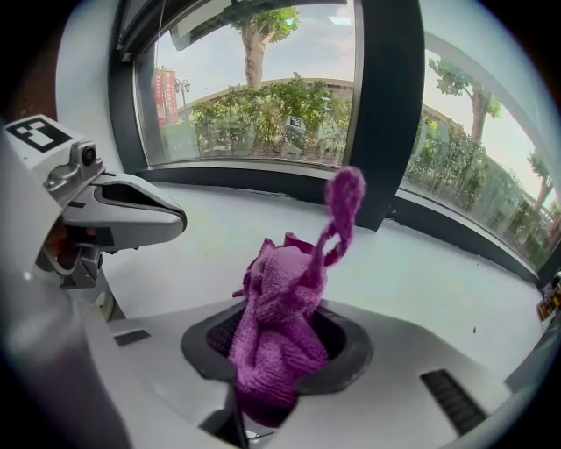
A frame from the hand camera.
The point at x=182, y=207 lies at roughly 24.4 centimeters from the camera.
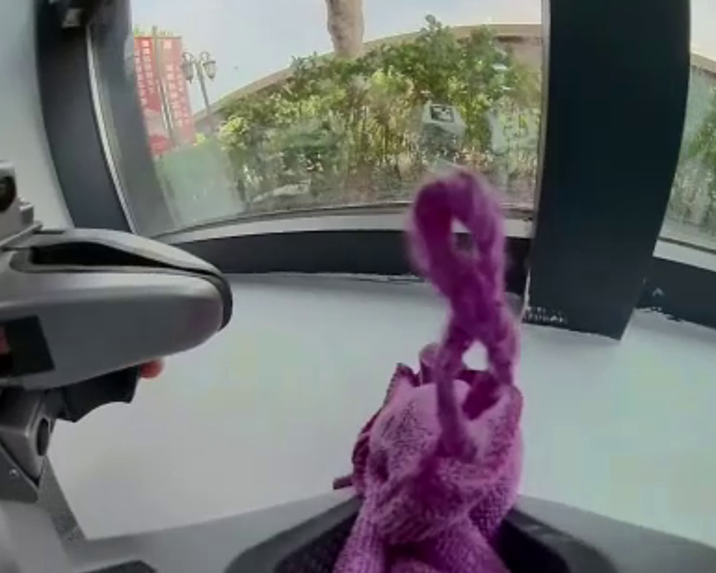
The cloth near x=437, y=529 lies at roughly 5.1 centimeters from the camera.
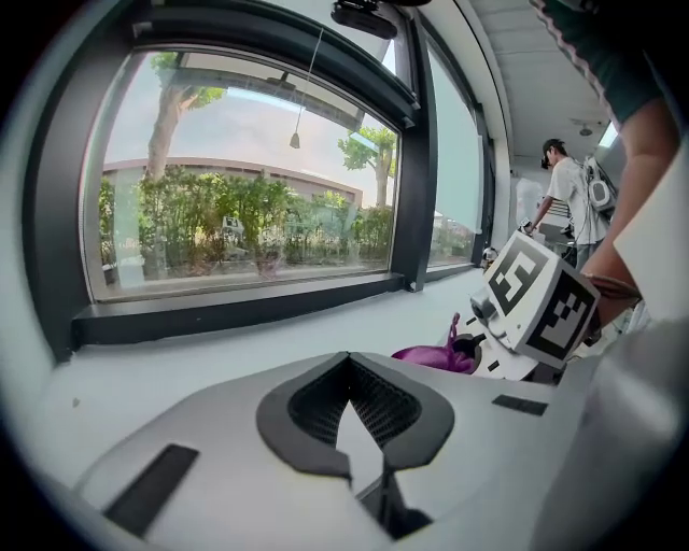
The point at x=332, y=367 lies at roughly 7.9 centimeters from the camera.
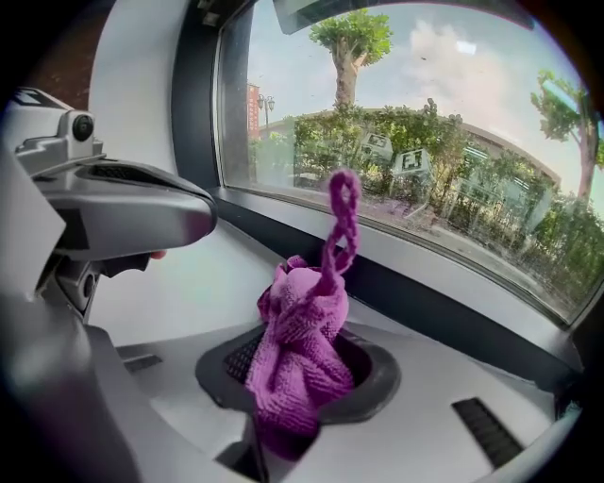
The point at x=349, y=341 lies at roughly 6.8 centimeters from the camera.
